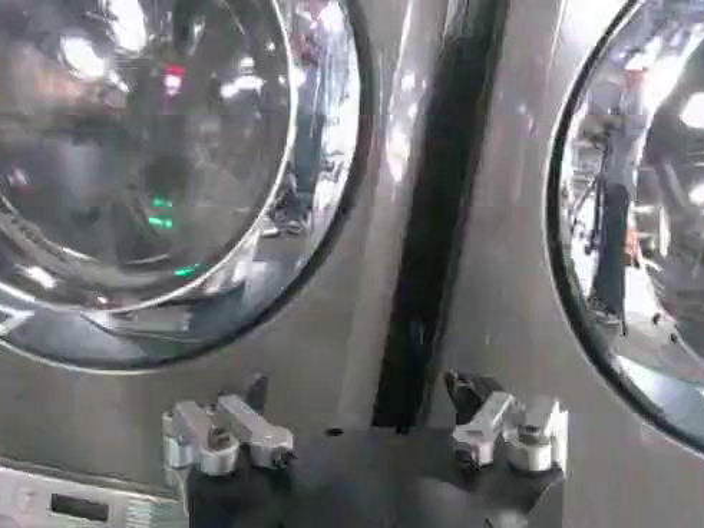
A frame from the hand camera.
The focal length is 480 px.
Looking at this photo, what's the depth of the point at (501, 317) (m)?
Around 0.576 m
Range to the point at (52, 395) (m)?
Around 0.574 m
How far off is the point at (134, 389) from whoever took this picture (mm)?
Around 573 mm
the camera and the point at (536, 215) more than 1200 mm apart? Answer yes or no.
No
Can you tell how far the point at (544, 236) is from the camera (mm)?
Around 564 mm
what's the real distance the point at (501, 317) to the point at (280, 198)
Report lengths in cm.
Around 29.7 cm
